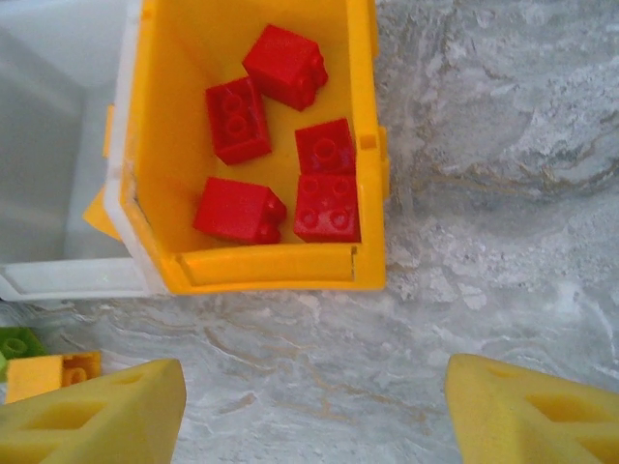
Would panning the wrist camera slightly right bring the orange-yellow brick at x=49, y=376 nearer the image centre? no
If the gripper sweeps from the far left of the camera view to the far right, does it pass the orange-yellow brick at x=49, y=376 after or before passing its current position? before
